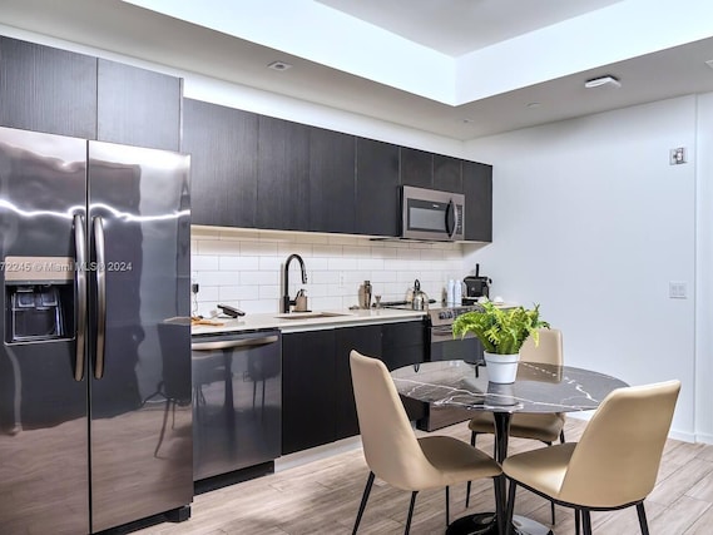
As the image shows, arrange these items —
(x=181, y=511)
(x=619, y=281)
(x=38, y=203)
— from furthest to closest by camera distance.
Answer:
(x=619, y=281) → (x=181, y=511) → (x=38, y=203)

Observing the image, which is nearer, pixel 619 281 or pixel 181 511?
pixel 181 511

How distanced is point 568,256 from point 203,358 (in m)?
3.13

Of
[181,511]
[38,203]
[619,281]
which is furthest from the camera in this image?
[619,281]

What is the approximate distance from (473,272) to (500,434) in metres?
3.04

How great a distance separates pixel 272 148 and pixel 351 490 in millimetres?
2128

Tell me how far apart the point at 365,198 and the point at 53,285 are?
2232 mm

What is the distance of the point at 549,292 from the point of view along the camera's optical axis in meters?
4.70

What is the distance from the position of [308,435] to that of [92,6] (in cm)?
262

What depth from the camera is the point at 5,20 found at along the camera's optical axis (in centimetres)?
285

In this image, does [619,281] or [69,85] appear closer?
[69,85]

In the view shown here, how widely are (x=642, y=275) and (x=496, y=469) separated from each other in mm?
2617

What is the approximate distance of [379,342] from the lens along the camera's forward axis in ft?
12.5

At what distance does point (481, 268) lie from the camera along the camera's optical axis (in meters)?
5.24

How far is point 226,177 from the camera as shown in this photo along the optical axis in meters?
3.31

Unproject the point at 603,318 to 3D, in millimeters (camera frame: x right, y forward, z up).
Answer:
(1994, 4354, -415)

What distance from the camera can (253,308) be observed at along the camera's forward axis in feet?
12.6

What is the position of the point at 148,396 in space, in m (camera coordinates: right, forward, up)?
(-0.98, 2.61, -0.61)

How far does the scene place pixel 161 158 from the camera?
104 inches

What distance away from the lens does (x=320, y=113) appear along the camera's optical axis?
4198mm

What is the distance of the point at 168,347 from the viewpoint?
105 inches

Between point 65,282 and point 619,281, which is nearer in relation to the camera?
point 65,282

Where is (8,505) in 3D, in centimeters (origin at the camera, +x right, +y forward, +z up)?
(-141, 227, -97)
